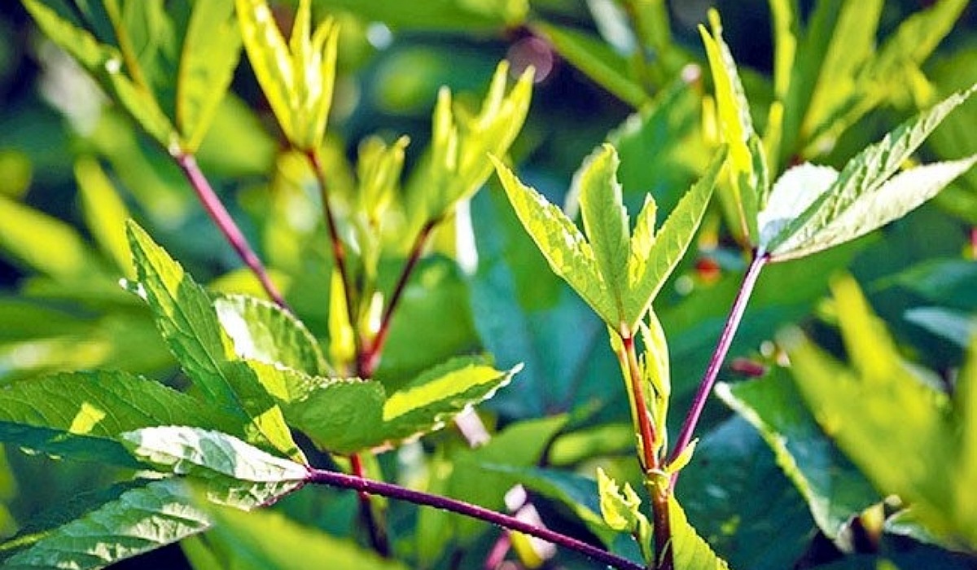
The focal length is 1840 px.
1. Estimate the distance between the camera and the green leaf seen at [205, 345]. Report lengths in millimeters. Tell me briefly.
It's roughly 520 millimetres from the lens.
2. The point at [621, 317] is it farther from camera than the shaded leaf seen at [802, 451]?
no
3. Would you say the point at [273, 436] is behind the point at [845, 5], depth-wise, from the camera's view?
no
